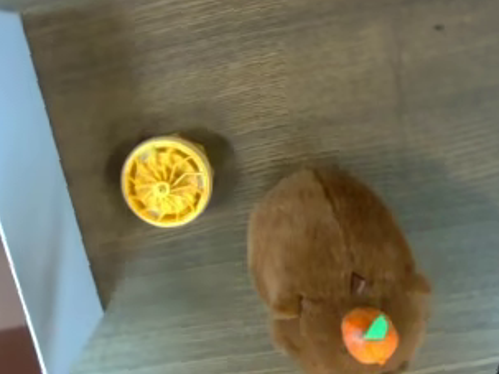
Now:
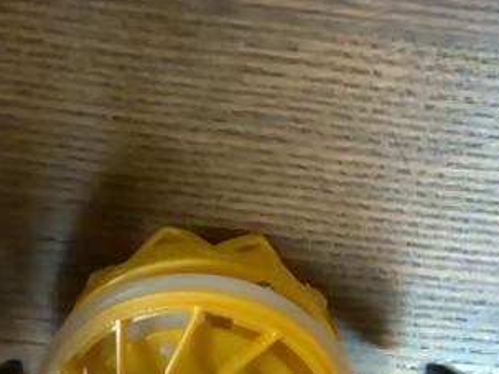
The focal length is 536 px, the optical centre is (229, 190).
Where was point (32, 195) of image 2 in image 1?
[106, 143]
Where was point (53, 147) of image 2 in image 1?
[108, 126]
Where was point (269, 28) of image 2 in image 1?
[155, 73]
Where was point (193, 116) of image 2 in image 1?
[144, 104]
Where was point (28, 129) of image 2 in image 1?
[100, 123]
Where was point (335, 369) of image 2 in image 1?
[194, 152]
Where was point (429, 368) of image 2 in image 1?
on the gripper
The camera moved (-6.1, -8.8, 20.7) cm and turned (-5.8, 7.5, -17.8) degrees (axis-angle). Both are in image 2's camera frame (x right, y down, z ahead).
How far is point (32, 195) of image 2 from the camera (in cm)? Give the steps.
In image 1: (106, 143)
Lens distortion: small
With the camera's turn undone = (106, 143) rotated by (5.8, -7.5, 17.8) degrees = (58, 37)
Shift in y = 37 - 195 = -158 px
Pixels from centre = 37 - 190 = -153 px
Depth = (focal length * move down - pixels from centre * move ahead) / shift = (536 * (-8.8) - (-153) * 20.7) / (-158) = (-4716.8 - (-3167.1)) / (-158) = -1549.7 / (-158) = 9.8 cm
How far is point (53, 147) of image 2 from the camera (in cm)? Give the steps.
In image 1: (108, 126)
Lens distortion: small
With the camera's turn undone = (108, 126) rotated by (5.8, -7.5, 17.8) degrees = (65, 20)
Shift in y = 20 - 147 = -127 px
Pixels from centre = 20 - 190 = -170 px
Depth = (focal length * move down - pixels from centre * move ahead) / shift = (536 * (-8.8) - (-170) * 20.7) / (-127) = (-4716.8 - (-3519)) / (-127) = -1197.8 / (-127) = 9.4 cm
